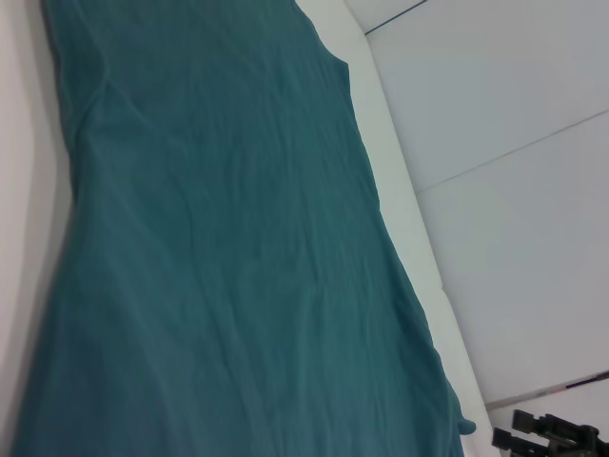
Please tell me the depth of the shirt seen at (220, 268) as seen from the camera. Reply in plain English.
33.3 cm or so.
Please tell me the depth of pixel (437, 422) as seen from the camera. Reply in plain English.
55.1 cm or so.
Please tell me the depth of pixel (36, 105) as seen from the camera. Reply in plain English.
25.6 cm or so.
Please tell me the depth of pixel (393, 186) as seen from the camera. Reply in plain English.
89.1 cm or so.
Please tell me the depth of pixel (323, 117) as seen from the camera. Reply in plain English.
65.8 cm or so.
